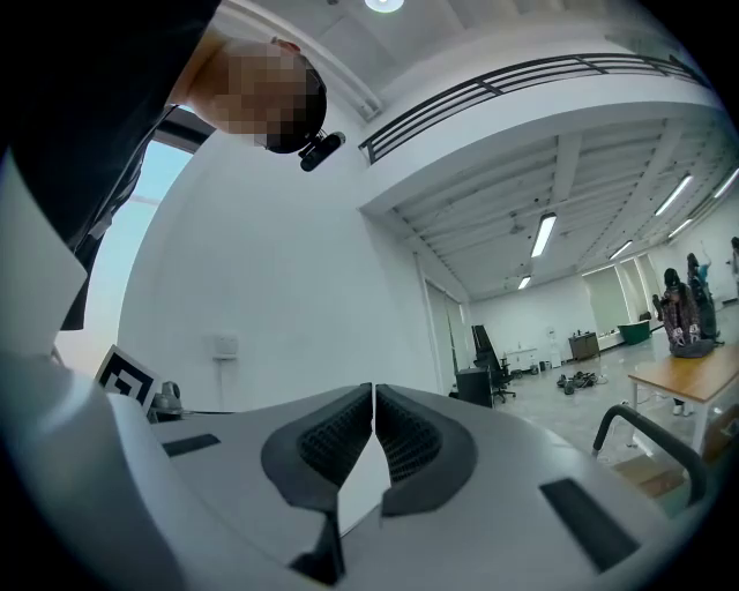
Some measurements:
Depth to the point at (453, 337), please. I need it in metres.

3.763 m

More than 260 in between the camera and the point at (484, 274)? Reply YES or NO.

NO

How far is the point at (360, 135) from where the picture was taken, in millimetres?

2085 mm

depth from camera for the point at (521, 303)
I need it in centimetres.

460.4 cm

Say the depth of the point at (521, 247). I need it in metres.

2.693 m

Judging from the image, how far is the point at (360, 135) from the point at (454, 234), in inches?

82.5 in

